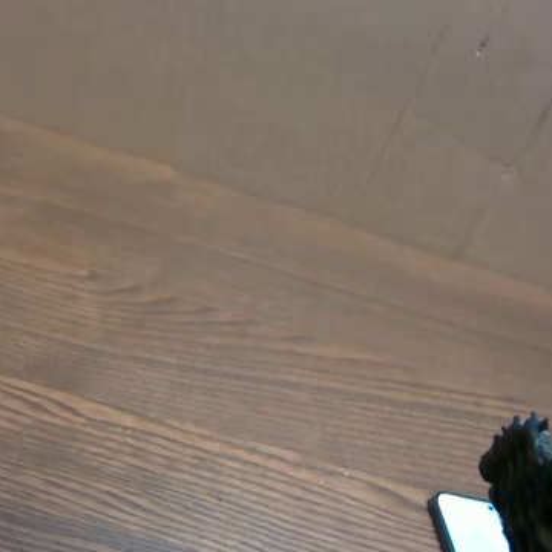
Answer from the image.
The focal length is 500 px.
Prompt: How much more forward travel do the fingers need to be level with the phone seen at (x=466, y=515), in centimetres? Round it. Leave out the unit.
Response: 13

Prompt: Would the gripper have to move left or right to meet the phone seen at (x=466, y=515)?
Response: right

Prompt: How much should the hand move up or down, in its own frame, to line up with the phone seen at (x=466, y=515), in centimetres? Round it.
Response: 18 down

